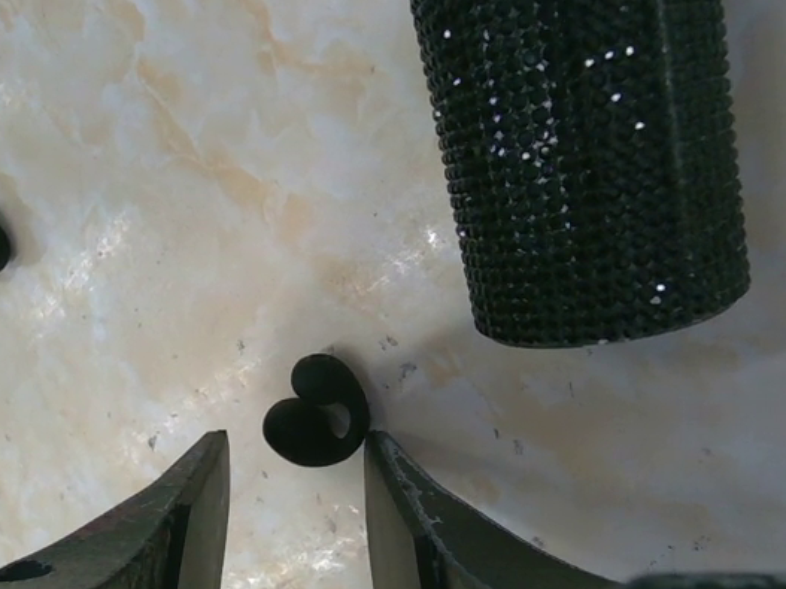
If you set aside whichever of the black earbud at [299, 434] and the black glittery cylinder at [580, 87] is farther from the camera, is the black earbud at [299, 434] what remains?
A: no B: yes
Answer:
A
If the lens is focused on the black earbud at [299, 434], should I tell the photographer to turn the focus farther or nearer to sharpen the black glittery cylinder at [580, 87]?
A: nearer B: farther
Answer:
A
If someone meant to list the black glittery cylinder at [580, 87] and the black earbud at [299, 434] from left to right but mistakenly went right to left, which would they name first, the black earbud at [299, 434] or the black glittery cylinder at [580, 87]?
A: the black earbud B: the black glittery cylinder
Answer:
B
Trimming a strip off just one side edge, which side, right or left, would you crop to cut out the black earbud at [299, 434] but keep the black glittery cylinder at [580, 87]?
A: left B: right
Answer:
A
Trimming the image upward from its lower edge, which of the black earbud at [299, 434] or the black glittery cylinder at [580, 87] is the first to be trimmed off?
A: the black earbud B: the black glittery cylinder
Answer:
A
